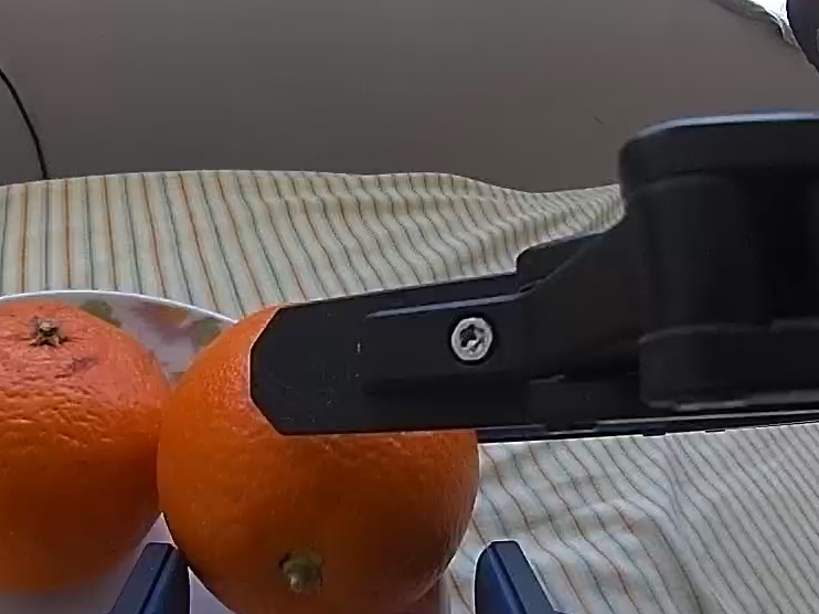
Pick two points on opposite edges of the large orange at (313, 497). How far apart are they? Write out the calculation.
Real size ~ 5.7 cm
Edges: (167, 408), (439, 574)
Size in the image = sqrt((439 - 167)**2 + (574 - 408)**2) = 319 px
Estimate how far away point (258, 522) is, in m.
0.10
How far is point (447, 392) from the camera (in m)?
0.08
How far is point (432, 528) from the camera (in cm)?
11.1
